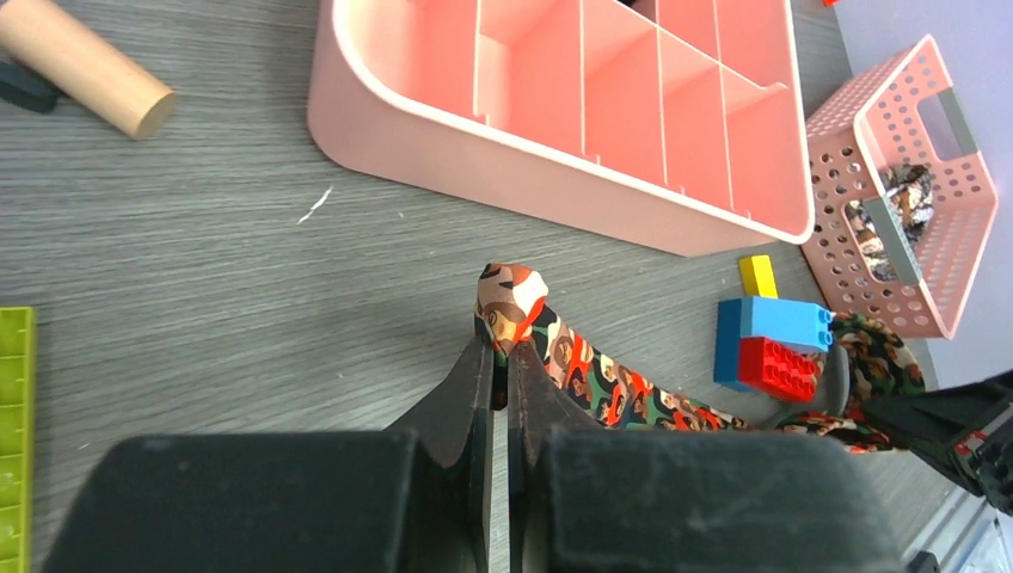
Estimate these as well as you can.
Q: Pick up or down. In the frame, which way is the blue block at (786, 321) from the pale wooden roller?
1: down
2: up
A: 1
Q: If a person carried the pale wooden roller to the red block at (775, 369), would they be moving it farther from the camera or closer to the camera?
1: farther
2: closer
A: 1
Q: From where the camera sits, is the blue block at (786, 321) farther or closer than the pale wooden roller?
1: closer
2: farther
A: 2
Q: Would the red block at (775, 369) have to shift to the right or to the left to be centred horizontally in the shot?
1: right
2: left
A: 2
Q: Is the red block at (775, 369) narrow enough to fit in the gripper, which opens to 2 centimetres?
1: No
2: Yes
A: 1
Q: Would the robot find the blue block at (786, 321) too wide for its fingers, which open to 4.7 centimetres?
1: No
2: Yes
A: 1
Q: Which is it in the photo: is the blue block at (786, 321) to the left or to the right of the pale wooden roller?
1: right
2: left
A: 1
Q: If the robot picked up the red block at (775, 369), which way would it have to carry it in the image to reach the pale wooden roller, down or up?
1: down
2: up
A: 2
